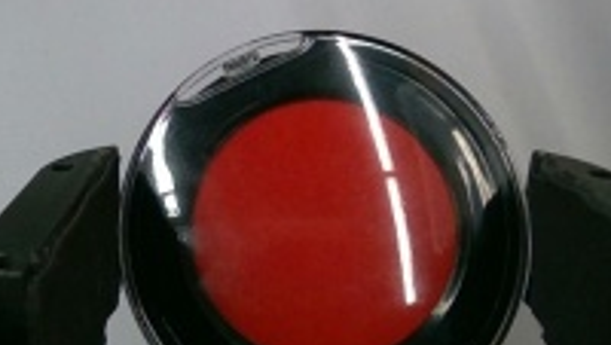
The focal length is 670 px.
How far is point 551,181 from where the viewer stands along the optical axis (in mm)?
90

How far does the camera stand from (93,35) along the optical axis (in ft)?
0.60

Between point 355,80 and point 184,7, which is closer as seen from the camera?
point 355,80

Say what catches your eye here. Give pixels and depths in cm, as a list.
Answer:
- round red case (322,236): 8.8 cm

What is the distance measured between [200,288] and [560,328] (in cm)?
4.7

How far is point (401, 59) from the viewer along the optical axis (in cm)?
9.1

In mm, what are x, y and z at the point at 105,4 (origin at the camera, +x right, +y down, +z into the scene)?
(-58, -49, 187)

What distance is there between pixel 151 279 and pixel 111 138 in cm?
9.2

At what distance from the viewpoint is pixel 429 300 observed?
0.09 m

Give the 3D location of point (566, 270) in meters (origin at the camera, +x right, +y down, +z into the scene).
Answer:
(0.033, 0.012, 0.087)

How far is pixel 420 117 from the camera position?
9.0cm

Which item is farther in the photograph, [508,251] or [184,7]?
[184,7]

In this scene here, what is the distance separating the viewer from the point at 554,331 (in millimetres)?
91

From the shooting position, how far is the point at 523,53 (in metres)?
0.18

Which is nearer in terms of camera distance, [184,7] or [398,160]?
[398,160]

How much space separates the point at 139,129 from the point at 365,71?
0.10m

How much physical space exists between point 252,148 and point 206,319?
0.02 metres

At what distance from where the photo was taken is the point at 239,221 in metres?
0.09
